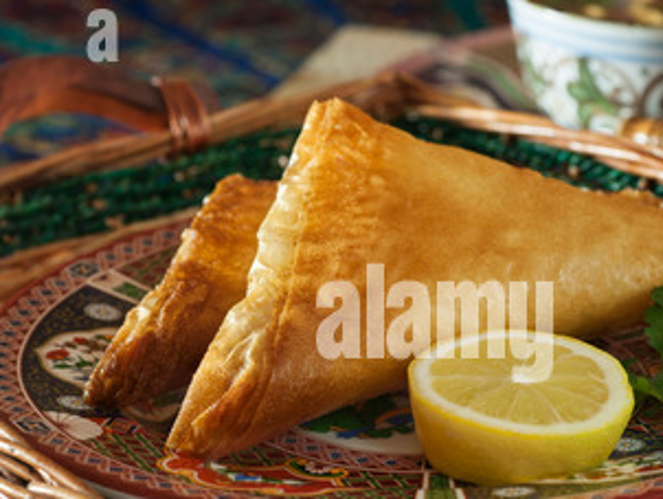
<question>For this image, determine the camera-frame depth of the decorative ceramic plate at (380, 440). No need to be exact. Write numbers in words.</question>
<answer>five hundred thirty-four millimetres</answer>
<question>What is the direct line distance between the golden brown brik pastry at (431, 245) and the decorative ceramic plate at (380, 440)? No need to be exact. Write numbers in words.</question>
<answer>fifty-eight millimetres</answer>
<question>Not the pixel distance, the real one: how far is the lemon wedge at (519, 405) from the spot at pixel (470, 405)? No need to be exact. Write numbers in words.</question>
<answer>thirteen millimetres</answer>
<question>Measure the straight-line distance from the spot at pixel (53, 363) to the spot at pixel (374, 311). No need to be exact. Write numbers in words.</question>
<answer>ninety-six millimetres</answer>
